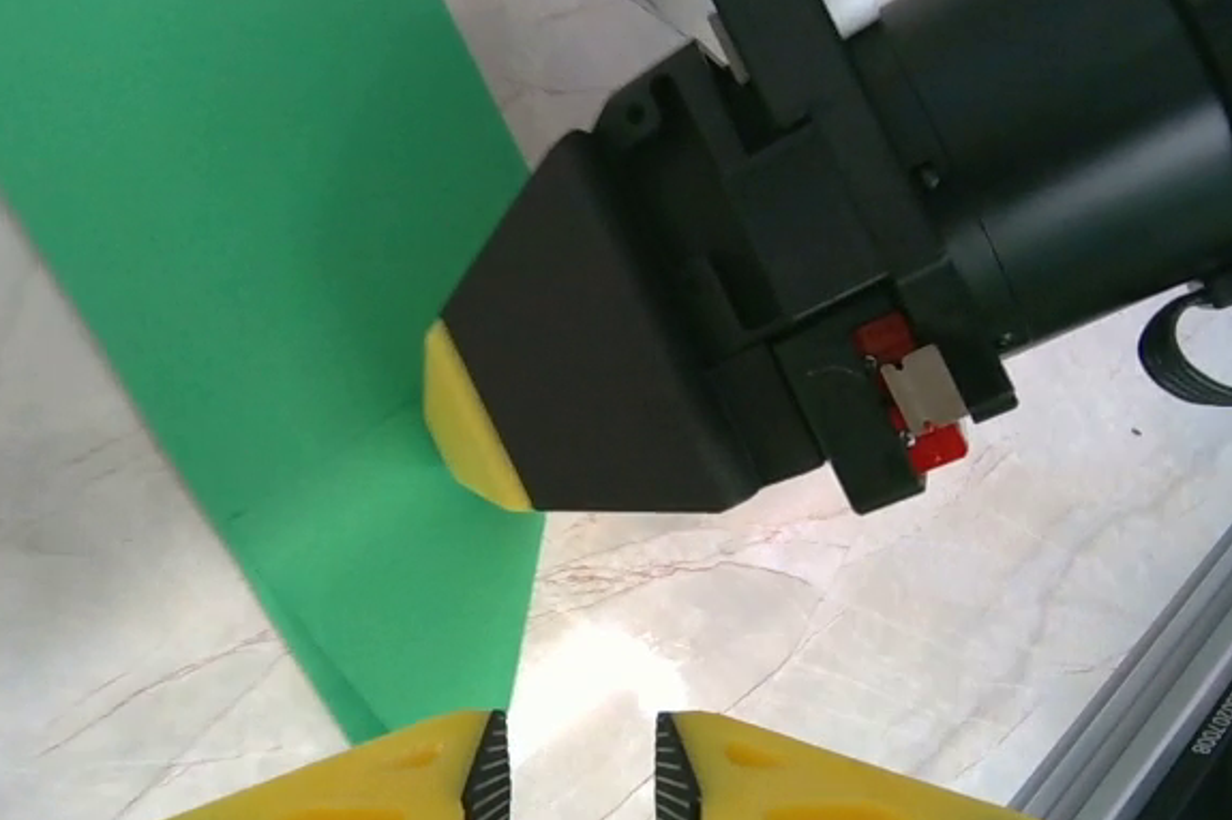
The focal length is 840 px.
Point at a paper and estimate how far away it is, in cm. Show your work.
Position in the image: (223, 240)
Opposite edges: (124, 385), (509, 140)
Size in pixels = √((509 - 124)² + (385 - 140)²) = 456 px
Actual size ≈ 9.4 cm
Depth = focal length · actual size / size in pixels = 840 · 9.4 / 456 = 17.3 cm
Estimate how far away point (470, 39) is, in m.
0.18
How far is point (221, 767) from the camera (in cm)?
15.5
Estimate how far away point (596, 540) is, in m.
0.19
